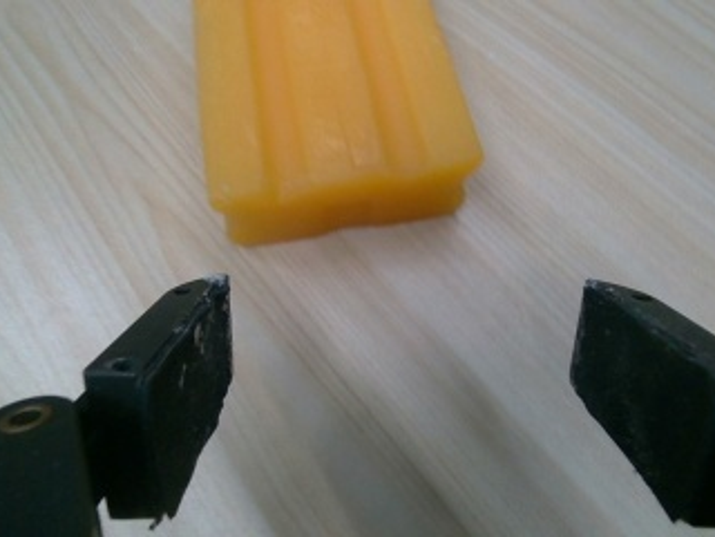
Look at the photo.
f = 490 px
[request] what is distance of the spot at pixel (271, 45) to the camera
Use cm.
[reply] 14.1 centimetres
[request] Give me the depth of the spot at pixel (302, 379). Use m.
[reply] 0.135 metres
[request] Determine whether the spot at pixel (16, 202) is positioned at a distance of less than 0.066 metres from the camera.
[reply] no
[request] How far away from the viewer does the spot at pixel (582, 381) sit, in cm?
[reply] 9.4 centimetres
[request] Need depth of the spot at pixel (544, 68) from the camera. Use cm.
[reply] 17.5 centimetres
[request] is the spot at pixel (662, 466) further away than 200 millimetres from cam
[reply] no
